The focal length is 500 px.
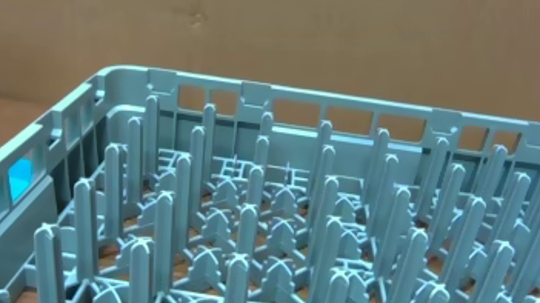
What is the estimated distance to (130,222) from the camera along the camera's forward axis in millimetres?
422

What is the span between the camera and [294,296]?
13.64 inches

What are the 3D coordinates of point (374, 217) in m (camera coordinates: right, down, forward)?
(0.092, 0.059, 0.446)

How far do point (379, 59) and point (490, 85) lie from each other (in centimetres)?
13.0

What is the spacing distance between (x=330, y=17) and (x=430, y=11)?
0.355 ft

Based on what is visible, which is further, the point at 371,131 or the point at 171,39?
the point at 171,39

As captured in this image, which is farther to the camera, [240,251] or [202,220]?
[202,220]

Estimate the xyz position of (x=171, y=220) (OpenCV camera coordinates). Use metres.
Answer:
(-0.064, 0.045, 0.321)

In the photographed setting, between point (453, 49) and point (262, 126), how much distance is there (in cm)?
24.3

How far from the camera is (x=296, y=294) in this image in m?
0.367

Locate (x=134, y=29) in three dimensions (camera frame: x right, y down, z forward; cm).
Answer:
(-16.1, -14.4, 58.7)

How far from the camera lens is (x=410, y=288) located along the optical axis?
1.028 feet

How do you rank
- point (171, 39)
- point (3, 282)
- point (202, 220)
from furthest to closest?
point (171, 39), point (202, 220), point (3, 282)

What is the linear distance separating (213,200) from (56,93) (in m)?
0.310

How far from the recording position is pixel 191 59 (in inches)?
23.44

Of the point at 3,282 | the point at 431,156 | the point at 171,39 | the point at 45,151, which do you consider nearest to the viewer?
the point at 3,282

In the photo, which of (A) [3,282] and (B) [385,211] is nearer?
(A) [3,282]

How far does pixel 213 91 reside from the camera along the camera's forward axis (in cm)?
52.9

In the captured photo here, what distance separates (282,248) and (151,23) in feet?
1.070

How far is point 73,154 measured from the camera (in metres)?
0.414

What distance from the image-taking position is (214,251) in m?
0.371

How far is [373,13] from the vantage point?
55.6 cm

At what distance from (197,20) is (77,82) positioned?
6.96 inches
